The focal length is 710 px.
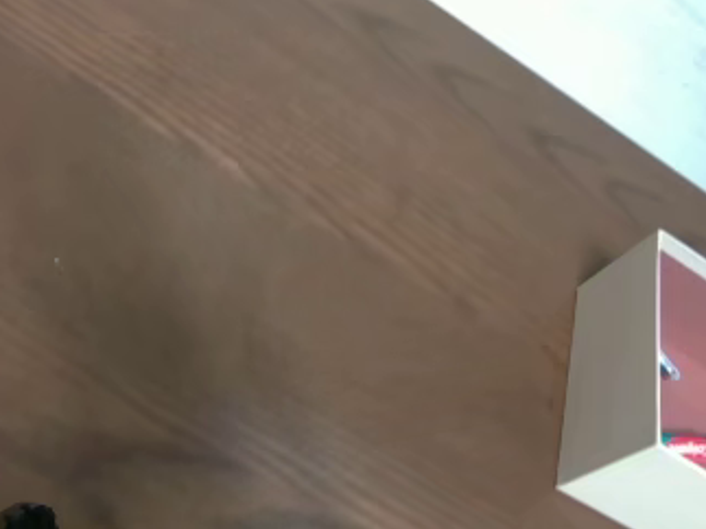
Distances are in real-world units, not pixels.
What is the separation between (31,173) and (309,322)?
0.598ft

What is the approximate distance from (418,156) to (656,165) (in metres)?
0.329

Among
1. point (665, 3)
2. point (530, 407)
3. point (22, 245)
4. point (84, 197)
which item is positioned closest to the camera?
point (22, 245)

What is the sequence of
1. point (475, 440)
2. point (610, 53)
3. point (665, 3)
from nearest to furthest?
point (475, 440) → point (665, 3) → point (610, 53)

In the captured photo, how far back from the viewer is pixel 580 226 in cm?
63.5

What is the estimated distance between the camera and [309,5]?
618mm

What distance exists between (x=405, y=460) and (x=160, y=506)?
148mm

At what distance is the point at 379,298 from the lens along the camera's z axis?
19.08 inches

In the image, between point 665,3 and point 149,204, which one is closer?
point 149,204

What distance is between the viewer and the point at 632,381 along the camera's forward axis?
45.0 cm

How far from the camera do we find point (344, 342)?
0.451 metres

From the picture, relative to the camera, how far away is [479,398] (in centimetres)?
47.8

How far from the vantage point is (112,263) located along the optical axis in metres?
0.407

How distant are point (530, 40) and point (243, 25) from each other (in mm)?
305

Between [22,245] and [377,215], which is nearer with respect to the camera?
[22,245]

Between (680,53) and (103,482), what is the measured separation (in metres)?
0.633

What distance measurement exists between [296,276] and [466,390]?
13.8cm

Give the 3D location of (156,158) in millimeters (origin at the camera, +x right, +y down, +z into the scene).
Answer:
(-125, -67, 460)

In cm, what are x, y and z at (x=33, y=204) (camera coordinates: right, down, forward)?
(-17.8, -3.3, 40.4)

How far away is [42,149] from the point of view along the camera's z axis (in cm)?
42.4

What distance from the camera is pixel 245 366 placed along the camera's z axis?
411 millimetres

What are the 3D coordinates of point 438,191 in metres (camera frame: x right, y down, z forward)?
(0.069, -0.058, 0.570)

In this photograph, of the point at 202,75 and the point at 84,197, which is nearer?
the point at 84,197
